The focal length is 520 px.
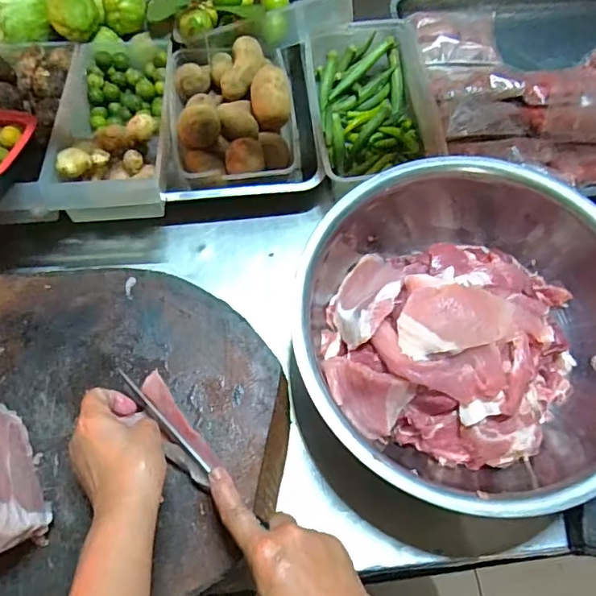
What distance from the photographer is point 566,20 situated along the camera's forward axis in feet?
2.704

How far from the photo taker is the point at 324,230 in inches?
22.36

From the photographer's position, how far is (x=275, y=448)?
0.531 meters

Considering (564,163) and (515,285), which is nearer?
(515,285)

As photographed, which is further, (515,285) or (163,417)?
(515,285)

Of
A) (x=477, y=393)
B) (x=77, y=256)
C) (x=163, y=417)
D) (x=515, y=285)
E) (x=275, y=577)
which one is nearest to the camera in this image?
(x=275, y=577)

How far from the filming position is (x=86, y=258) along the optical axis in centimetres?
67.9

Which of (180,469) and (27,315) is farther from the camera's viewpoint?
(27,315)

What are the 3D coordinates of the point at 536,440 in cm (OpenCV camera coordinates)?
(25.2, 15.0, 55.2)

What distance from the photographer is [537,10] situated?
2.697 feet

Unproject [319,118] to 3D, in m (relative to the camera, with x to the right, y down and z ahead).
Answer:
(0.028, -0.237, 0.691)

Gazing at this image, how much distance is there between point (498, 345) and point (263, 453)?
258mm

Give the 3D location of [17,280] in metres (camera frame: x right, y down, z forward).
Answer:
(-0.299, -0.018, 0.556)

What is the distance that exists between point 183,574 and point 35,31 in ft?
2.340

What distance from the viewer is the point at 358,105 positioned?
2.425 feet

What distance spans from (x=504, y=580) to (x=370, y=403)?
0.887 metres

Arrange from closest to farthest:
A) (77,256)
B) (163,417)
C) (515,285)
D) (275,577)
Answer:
(275,577), (163,417), (515,285), (77,256)

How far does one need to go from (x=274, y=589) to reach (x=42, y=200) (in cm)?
45.5

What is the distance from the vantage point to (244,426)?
51.0 centimetres

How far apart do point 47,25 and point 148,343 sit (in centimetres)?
50.2

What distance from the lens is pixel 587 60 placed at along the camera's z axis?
0.770 m

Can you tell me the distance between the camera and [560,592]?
114.7cm

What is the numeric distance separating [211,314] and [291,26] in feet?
1.505
